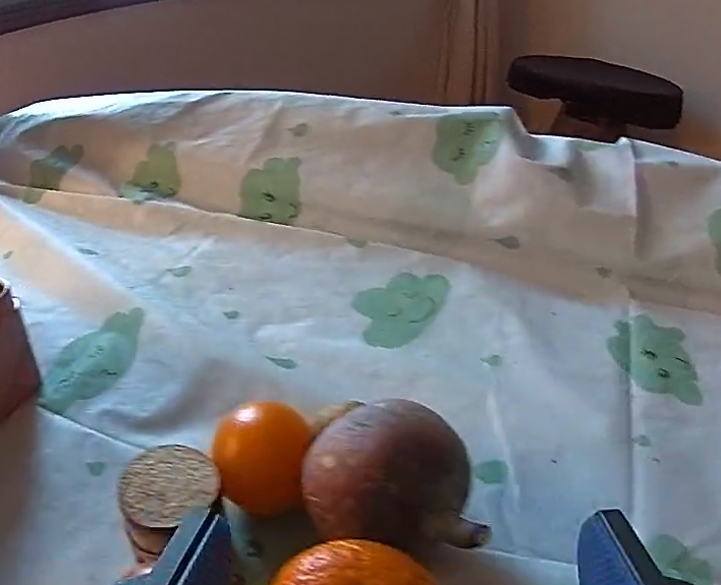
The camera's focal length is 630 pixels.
what depth is point <681, 472> at Answer: around 0.20 m
what depth is point <372, 86> at Answer: around 2.05 m
what depth is point <169, 89> at Answer: around 1.44 m
what depth is point <616, 50> at Answer: around 2.17 m
what depth is point <640, 584> at Answer: around 0.08 m
what depth is point <215, 297> at Answer: around 0.31 m
Based on this photo, what's the distance between point <215, 297> and point <372, 86>? Answer: around 1.88 m
